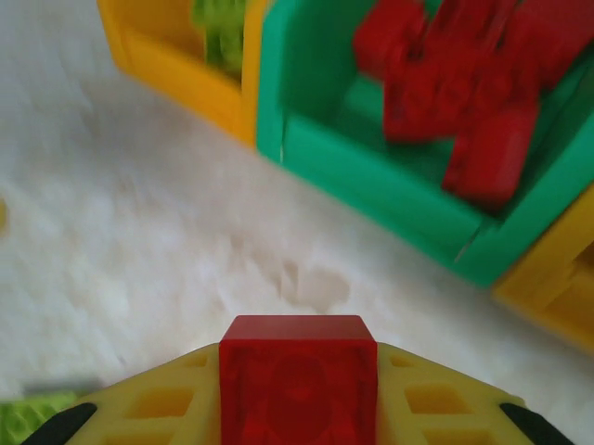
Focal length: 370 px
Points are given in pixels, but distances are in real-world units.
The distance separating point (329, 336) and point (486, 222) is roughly 3.4 in.
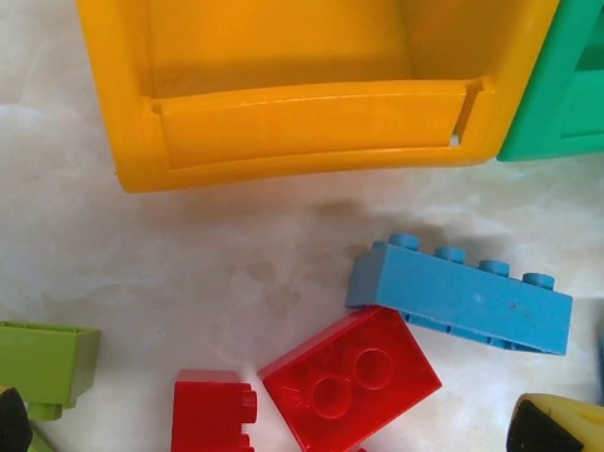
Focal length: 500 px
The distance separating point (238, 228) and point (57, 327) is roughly 2.7 in.
